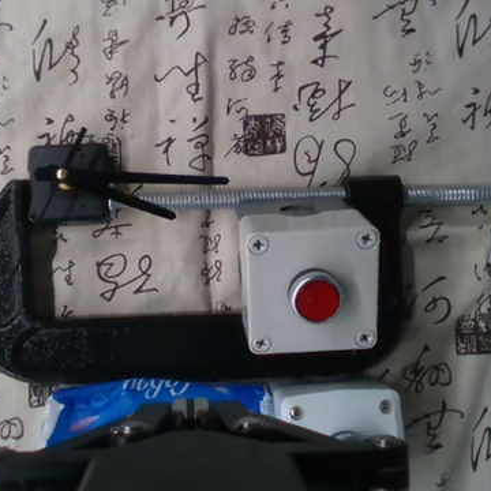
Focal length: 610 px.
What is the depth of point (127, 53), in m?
0.42
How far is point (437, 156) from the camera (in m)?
0.42
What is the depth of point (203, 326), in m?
0.37
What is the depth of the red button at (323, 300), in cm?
31.2
